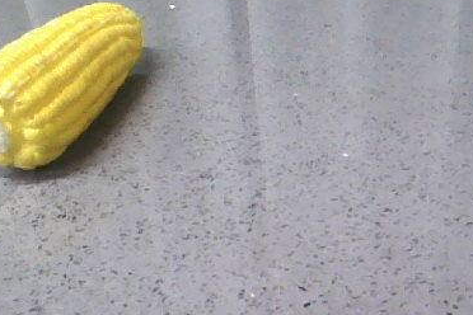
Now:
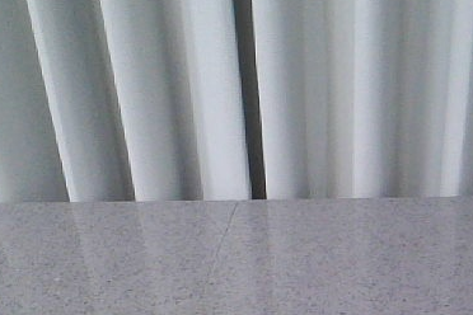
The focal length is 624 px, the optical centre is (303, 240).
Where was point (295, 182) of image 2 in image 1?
out of view
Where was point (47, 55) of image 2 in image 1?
out of view
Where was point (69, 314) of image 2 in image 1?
out of view
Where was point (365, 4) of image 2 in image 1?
out of view
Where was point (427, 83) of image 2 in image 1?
out of view
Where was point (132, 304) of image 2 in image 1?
hidden
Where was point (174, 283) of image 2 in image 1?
hidden
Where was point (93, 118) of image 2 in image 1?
out of view
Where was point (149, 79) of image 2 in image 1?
out of view
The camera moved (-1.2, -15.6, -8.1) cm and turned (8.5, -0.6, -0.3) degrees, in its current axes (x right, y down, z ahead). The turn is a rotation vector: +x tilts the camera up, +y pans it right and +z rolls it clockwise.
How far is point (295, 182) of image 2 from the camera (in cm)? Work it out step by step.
In image 1: out of view, so can't triangulate
Depth by eye ≈ 82.5 cm
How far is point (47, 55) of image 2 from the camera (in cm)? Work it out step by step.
In image 1: out of view, so can't triangulate
Depth by eye ≈ 74.1 cm
